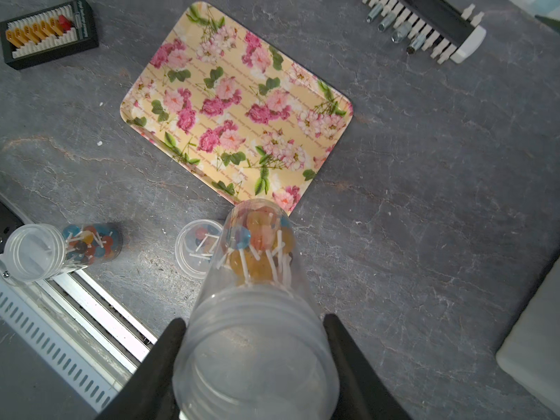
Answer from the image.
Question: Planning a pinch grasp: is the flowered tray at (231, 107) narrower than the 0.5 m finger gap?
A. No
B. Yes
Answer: B

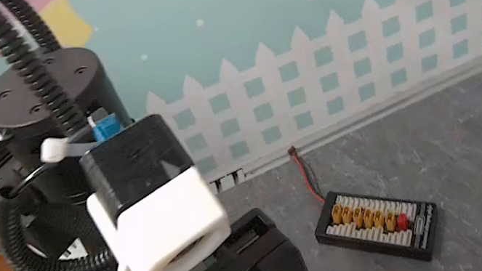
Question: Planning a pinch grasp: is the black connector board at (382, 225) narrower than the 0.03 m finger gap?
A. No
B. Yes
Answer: A

